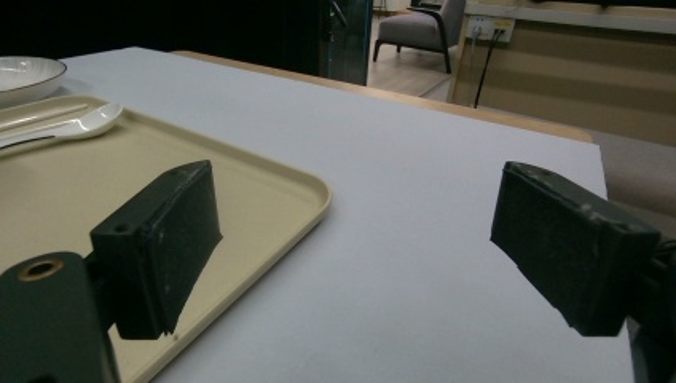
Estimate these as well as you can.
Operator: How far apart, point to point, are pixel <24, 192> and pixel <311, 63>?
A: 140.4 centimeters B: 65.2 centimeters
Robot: A
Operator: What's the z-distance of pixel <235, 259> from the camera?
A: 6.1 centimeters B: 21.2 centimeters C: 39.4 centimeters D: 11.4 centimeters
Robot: B
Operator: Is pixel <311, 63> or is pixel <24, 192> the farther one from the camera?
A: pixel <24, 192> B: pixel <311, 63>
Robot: B
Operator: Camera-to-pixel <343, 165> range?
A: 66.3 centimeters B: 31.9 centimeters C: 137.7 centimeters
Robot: B
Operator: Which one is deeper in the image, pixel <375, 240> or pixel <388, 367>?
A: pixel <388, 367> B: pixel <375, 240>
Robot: B
